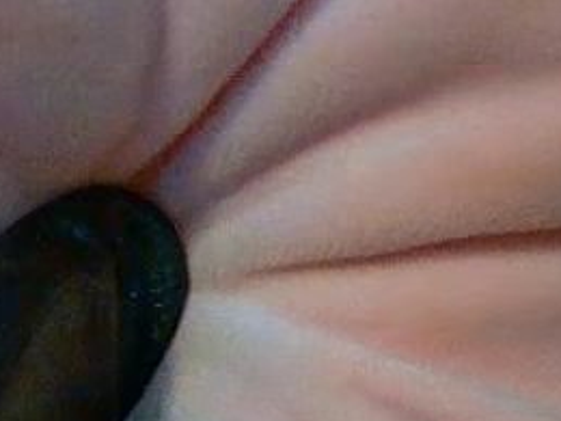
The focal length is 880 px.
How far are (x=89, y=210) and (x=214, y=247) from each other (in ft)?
0.044

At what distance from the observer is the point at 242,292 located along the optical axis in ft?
0.310

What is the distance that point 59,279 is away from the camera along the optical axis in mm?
81

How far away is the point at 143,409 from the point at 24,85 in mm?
36

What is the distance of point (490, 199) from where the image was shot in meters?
0.084

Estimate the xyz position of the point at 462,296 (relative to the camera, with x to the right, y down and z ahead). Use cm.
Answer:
(1.8, 0.9, 8.6)

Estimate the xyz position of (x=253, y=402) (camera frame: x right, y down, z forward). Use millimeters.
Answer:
(-3, 19, 91)

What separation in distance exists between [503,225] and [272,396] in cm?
2.9

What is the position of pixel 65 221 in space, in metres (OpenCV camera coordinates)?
(-0.021, 0.001, 0.089)

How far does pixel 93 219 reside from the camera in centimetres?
9.0

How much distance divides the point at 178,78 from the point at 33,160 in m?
0.016

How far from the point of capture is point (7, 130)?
3.25 inches

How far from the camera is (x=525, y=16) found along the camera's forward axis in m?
0.077

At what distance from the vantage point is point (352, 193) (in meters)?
0.087

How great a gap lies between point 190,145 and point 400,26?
0.026 m

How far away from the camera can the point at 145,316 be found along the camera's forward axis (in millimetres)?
94

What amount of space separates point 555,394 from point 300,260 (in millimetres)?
29

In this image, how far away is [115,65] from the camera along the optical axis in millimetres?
82
